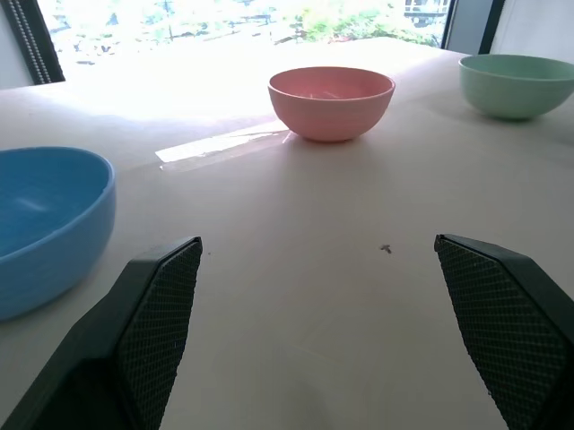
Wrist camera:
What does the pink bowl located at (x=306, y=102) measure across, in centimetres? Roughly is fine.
About 11 centimetres
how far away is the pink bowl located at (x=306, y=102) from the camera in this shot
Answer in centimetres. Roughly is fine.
About 33 centimetres
